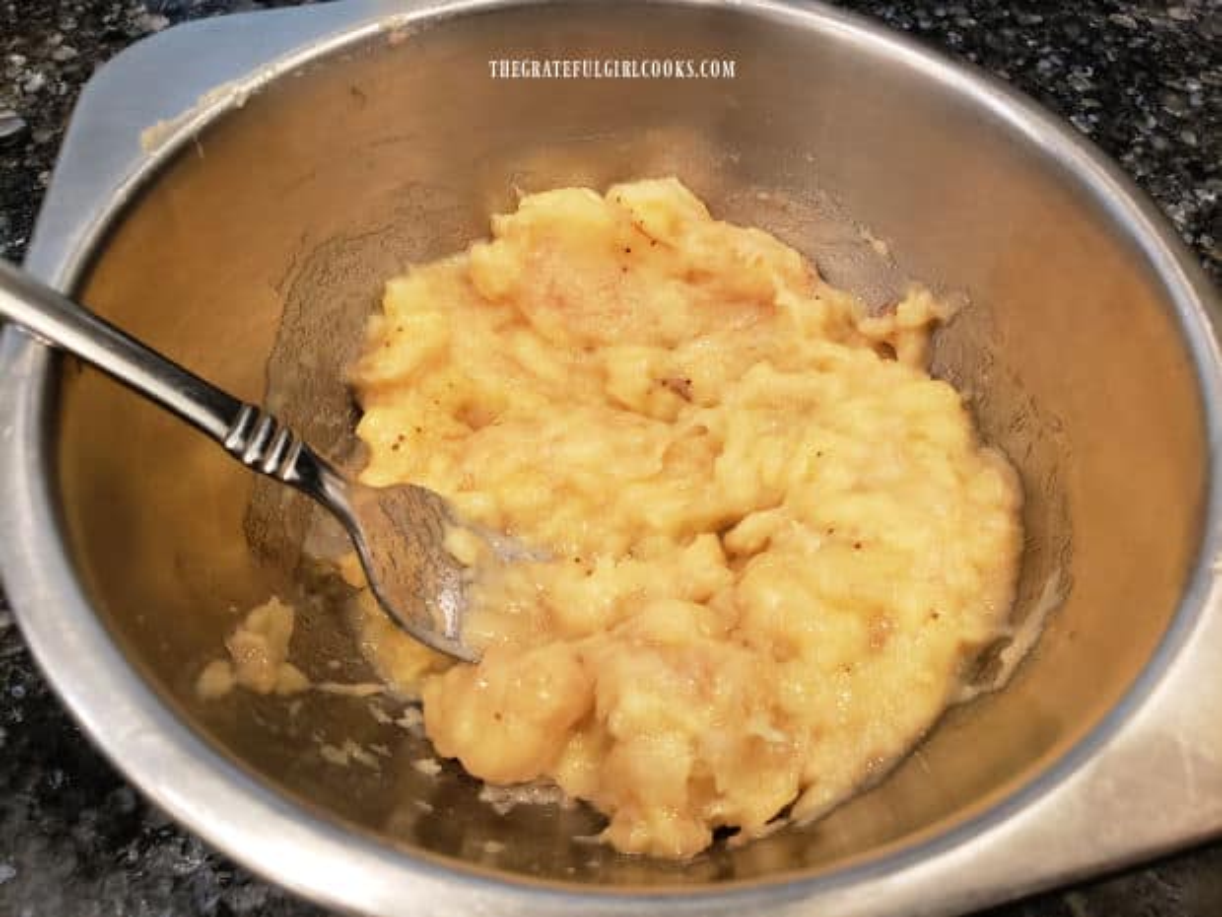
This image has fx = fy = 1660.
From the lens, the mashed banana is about 31.2 cm away.
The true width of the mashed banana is 12.5 cm.
